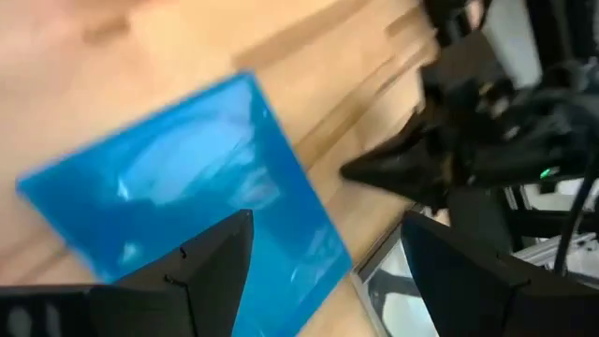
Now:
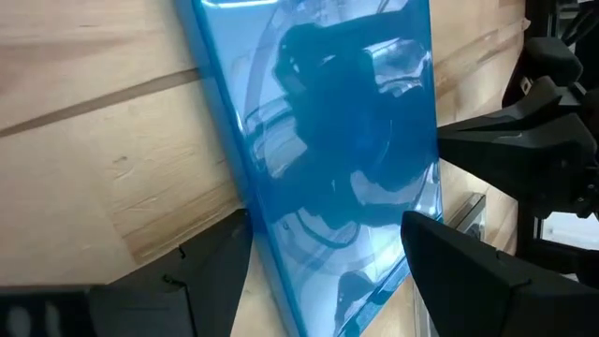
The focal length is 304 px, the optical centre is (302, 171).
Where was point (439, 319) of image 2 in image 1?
on the gripper
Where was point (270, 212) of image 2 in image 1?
hidden
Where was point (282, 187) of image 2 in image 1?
hidden
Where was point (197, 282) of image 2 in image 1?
on the gripper
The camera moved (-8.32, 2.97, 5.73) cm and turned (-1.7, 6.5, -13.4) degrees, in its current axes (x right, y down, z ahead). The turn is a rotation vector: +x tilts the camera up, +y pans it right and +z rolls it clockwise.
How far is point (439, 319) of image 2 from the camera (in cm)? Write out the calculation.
Same point in image 1: it moves with the camera, so can't triangulate
Estimated depth ≈ 8.3 cm
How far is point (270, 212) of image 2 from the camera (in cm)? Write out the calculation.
Same point in image 1: hidden, so can't triangulate
Estimated depth ≈ 11.2 cm
